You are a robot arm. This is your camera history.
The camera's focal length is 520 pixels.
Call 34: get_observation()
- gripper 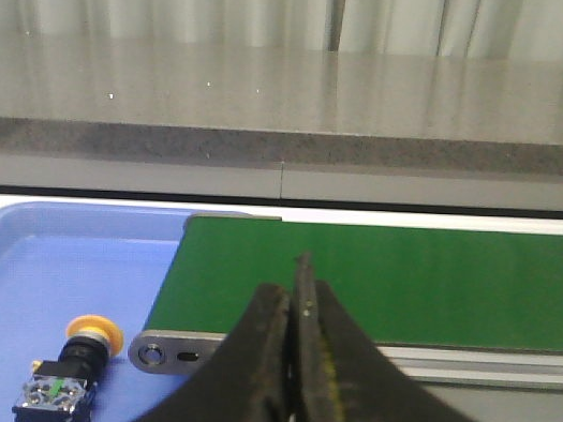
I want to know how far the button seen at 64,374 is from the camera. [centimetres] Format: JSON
{"answer_cm": 32.0}

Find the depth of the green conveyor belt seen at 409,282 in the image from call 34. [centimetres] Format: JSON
{"answer_cm": 36.2}

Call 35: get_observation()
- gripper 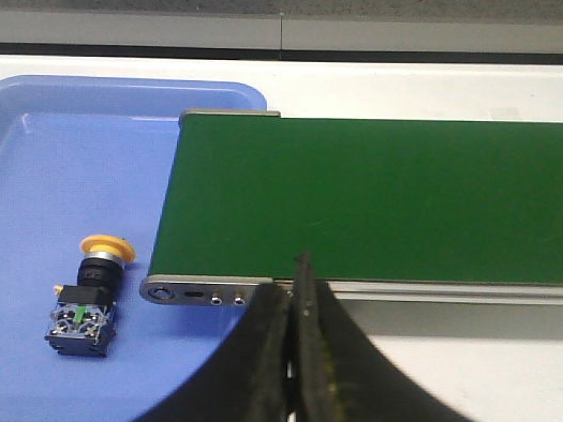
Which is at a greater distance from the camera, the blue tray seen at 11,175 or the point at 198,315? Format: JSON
{"answer": "blue tray seen at 11,175"}

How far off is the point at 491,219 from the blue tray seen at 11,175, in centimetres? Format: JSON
{"answer_cm": 38.5}

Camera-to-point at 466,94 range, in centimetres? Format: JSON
{"answer_cm": 54.6}

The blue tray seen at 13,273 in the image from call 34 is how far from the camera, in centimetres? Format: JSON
{"answer_cm": 46.3}

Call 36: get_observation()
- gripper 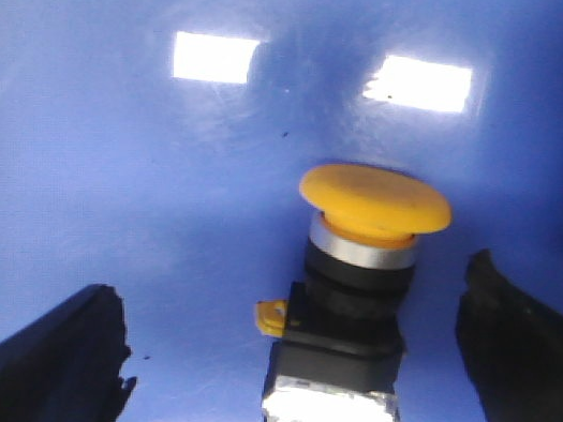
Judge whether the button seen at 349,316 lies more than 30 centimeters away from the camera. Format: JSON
{"answer": false}

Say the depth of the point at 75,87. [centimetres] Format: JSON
{"answer_cm": 15.4}

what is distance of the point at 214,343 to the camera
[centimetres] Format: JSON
{"answer_cm": 17.2}

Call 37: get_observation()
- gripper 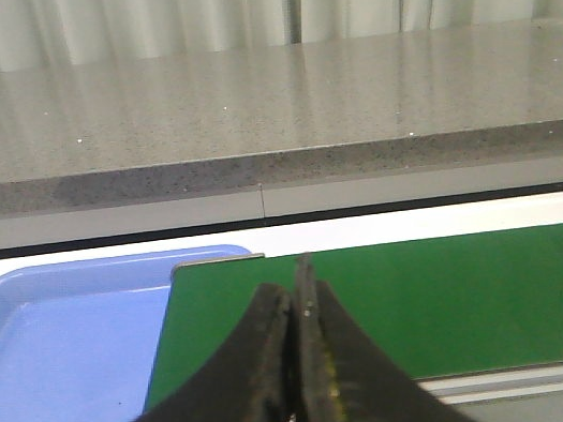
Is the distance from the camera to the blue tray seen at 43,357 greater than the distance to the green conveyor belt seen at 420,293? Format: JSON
{"answer": true}

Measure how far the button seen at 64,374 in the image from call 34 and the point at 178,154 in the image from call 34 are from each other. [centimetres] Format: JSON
{"answer_cm": 31.8}

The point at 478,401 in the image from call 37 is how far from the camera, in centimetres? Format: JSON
{"answer_cm": 32.0}

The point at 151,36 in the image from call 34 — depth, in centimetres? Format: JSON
{"answer_cm": 113.8}

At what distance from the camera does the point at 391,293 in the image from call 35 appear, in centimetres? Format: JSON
{"answer_cm": 32.5}

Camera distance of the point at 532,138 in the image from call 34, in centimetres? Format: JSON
{"answer_cm": 62.3}

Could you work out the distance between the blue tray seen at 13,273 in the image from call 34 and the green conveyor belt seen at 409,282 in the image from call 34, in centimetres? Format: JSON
{"answer_cm": 33.4}

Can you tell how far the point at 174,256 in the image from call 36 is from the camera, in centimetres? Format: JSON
{"answer_cm": 16.5}

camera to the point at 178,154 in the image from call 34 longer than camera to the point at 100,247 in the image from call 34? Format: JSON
{"answer": true}

